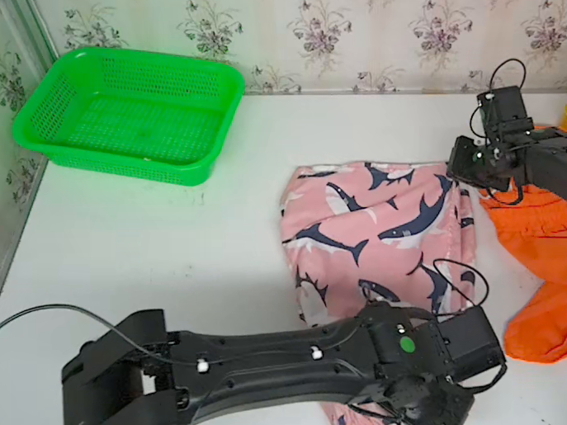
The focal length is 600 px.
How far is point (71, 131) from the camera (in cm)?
115.9
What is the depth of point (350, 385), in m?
0.50
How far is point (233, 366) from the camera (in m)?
0.46
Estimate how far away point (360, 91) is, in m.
1.27
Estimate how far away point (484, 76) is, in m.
1.25
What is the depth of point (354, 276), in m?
0.94
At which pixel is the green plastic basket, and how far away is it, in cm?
(147, 115), 118.7 cm
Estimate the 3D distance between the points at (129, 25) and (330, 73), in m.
0.40
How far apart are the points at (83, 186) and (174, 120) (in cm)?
21.0
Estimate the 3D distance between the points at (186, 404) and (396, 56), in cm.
89.5
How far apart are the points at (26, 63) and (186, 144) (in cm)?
33.7
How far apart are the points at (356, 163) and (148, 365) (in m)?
0.64
